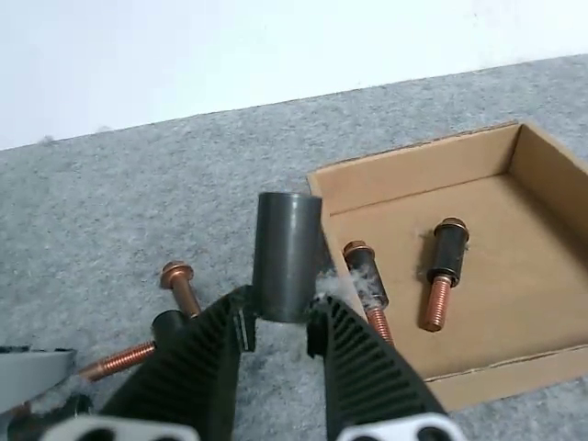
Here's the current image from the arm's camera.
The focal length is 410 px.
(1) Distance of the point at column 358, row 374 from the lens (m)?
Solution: Roughly 0.091 m from the viewpoint.
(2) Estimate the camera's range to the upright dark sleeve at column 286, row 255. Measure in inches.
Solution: Roughly 4.8 in.
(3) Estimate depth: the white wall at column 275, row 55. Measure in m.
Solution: About 0.411 m.
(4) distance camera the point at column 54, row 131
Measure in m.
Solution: Its depth is about 0.442 m.
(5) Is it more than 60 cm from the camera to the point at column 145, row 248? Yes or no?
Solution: No.
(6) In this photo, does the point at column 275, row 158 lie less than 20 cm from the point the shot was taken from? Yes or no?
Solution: No.
